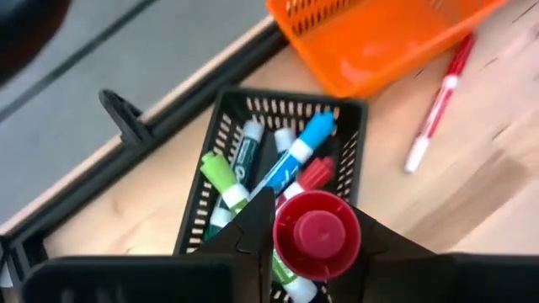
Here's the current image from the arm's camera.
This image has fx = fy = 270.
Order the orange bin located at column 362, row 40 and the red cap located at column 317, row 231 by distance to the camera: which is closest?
The red cap
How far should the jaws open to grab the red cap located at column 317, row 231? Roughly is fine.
2 cm
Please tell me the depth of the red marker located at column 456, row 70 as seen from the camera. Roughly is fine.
23 cm
